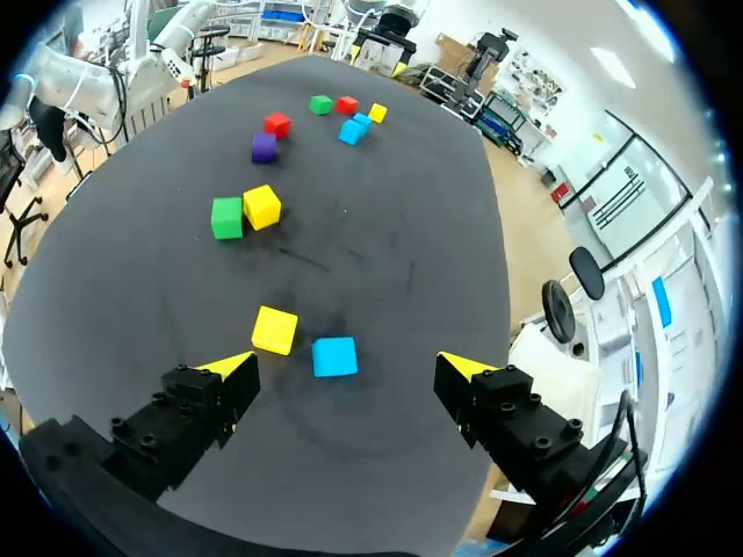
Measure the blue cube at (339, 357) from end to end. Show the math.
Actual size ≈ 3.4 cm
Endpoints: (312, 357), (355, 357)
Size in the image = 355 − 312 = 43 px
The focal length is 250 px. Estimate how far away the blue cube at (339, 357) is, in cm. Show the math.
Depth = focal length × actual size / size in the image = 250 × 3.4 / 43 = 19.8 cm
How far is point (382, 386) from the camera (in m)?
0.209
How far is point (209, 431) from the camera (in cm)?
5.5
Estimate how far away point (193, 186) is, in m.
0.240
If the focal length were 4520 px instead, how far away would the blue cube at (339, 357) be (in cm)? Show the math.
Depth = focal length × actual size / size in the image = 4520 × 3.4 / 43 = 357.4 cm
